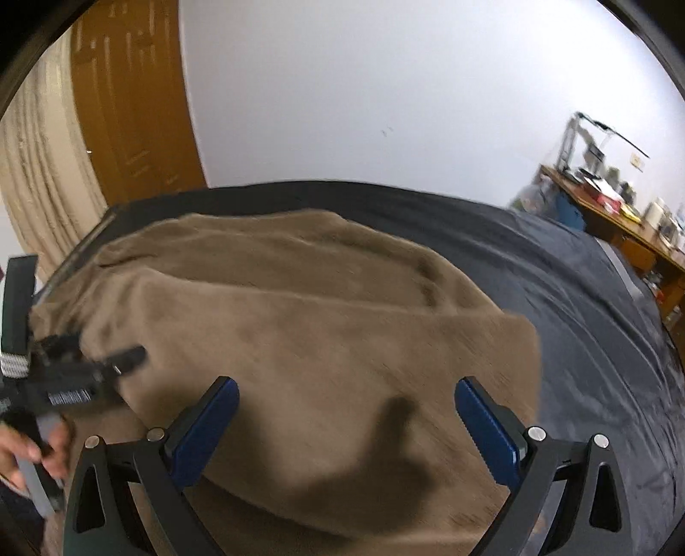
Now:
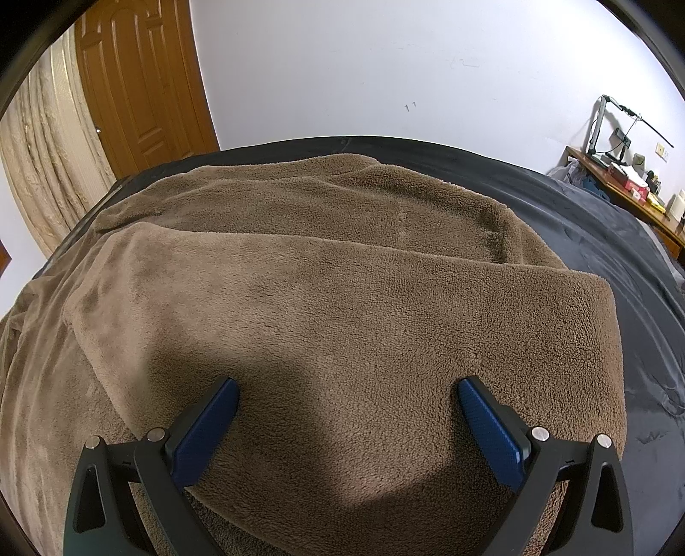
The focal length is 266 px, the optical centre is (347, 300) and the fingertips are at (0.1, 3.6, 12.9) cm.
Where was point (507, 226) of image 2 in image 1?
[437, 275]
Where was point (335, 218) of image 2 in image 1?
[303, 271]
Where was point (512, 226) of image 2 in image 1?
[442, 274]
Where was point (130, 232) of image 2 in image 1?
[135, 276]
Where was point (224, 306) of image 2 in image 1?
[218, 343]
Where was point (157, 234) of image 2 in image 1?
[160, 281]
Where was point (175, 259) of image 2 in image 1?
[178, 304]
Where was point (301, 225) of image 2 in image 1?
[276, 276]
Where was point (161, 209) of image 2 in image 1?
[158, 252]
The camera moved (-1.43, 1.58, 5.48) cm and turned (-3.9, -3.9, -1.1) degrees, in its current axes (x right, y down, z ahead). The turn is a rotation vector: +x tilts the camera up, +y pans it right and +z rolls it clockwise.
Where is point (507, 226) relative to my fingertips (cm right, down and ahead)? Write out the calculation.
Same point in image 1: (437, 275)
Lens distortion: too large to triangulate
Depth by eye ≈ 14.1 cm
Right of the camera ≈ 10.2 cm
Down from the camera ≈ -4.7 cm
Offset = (right, down, depth) - fingertips = (10.2, -4.7, 14.1) - (0.1, 3.6, 12.9) = (10.1, -8.3, 1.2) cm
Between the fingers? no
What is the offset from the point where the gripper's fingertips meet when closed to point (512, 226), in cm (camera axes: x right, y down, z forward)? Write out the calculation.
Same point in image 1: (442, 274)
Lens distortion: too large to triangulate
Depth by eye ≈ 14.1 cm
Right of the camera ≈ 10.6 cm
Down from the camera ≈ -4.8 cm
Offset = (right, down, depth) - fingertips = (10.6, -4.8, 14.1) - (0.1, 3.6, 12.9) = (10.5, -8.4, 1.2) cm
Between the fingers? no
